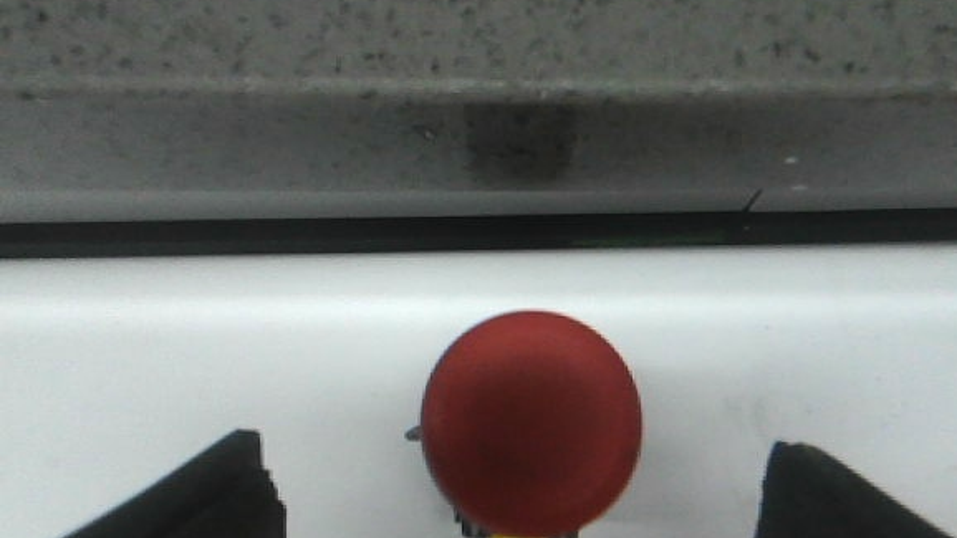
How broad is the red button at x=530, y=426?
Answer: approximately 3.9 centimetres
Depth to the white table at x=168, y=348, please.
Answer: approximately 21.5 centimetres
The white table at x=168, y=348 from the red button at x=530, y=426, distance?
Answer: approximately 12.3 centimetres
